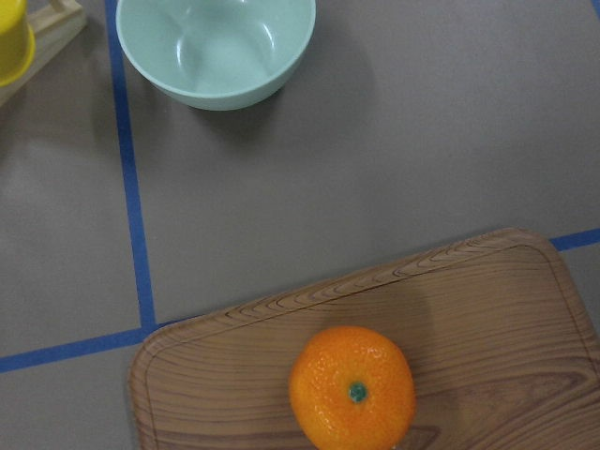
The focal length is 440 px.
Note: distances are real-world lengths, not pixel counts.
dist the spot at pixel <225, 327> to the spot at pixel <5, 419>? Use a full sentence. distance from the spot at pixel <225, 327> to the spot at pixel <5, 419> is roughly 15.6 cm
dist the spot at pixel <470, 335> to the spot at pixel <412, 329>? Use a full sentence. distance from the spot at pixel <470, 335> to the spot at pixel <412, 329> is roughly 3.8 cm
dist the spot at pixel <270, 295> to the spot at pixel <63, 285>? Use a full sentence. distance from the spot at pixel <270, 295> to the spot at pixel <63, 285> is roughly 14.5 cm
What distance is the spot at pixel <280, 253> from the camera at? Use a full sentence. The range from the camera to the spot at pixel <280, 253> is 30.9 cm.
